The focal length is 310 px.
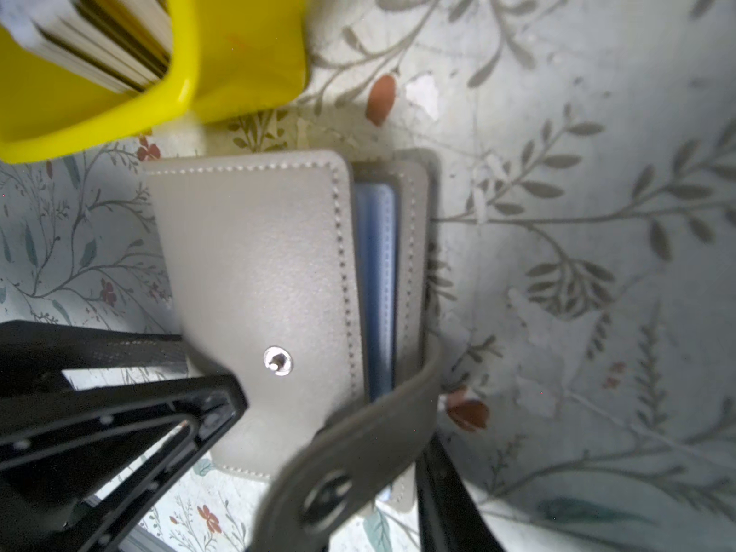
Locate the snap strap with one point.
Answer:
(362,443)

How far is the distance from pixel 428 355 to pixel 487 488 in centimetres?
4.3

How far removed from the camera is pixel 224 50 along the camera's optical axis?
53 mm

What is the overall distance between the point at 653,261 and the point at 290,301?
81 mm

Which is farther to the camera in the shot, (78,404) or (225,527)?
(225,527)

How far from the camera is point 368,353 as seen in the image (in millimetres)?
85

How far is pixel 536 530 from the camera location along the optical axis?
8.6 cm

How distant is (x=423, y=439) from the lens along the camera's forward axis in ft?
0.255

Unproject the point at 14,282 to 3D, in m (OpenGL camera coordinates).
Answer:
(-0.264, -0.005, -0.240)

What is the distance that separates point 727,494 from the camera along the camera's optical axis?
0.205ft

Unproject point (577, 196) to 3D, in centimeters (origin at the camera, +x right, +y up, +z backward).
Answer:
(4.3, 1.5, -6.2)

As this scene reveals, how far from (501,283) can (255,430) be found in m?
0.089

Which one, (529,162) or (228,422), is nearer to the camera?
(529,162)

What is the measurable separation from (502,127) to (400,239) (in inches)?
1.26

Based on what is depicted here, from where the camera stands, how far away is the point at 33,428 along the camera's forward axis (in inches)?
3.04

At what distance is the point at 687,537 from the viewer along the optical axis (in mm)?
68

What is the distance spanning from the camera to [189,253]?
90 mm
